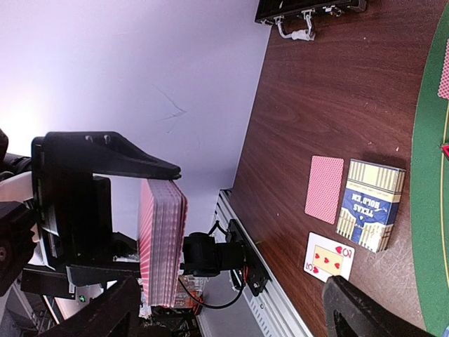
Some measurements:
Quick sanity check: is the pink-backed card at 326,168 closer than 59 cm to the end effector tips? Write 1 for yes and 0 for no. 1
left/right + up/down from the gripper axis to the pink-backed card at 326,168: 13.4 cm to the right and 4.1 cm down
